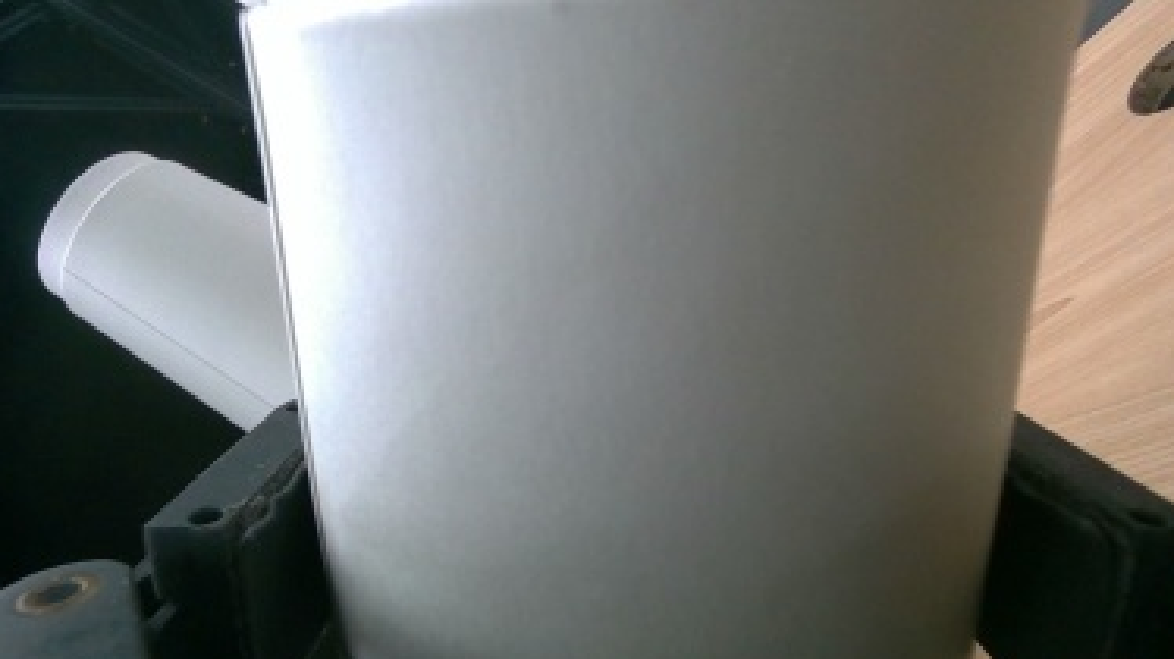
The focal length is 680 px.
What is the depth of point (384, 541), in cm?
6.3
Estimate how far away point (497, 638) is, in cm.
6.1
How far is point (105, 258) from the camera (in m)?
0.210
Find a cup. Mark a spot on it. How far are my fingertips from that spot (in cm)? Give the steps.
Where the fingertips would meet: at (630, 415), depth ≈ 11.2 cm
Cup: at (667, 390), depth ≈ 5.2 cm
Forward = object depth - fingertip depth = 5.2 - 11.2 = -6.0 cm
Right of the fingertips ≈ -0.2 cm
Down from the fingertips ≈ -0.5 cm
Distance = √(forward² + right² + down²) = √((-6.0)² + (-0.2)² + (-0.5)²) = 6.0 cm
